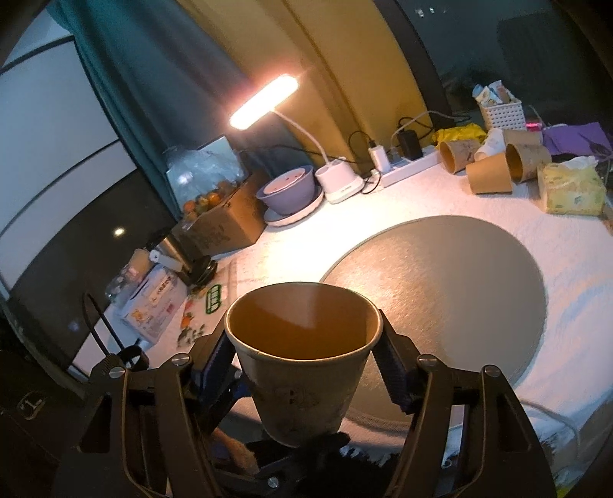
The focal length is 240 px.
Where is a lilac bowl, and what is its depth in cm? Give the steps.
Location: (294, 196)
Opposite edges: (265, 204), (314, 183)
Size in the image = √((314 − 265)² + (204 − 183)²) = 53 px
Real size ≈ 13.2 cm
Distance from the camera = focal length × real size / size in the image = 240 × 13.2 / 53 = 59.8 cm
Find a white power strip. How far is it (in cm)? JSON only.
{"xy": [405, 168], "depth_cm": 48.3}
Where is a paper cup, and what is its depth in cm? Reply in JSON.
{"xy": [458, 153], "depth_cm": 36.2}
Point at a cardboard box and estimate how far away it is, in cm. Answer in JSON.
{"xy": [235, 223], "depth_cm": 56.2}
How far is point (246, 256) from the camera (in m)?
0.57
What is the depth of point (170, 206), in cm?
66.6
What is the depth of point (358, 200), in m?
0.52
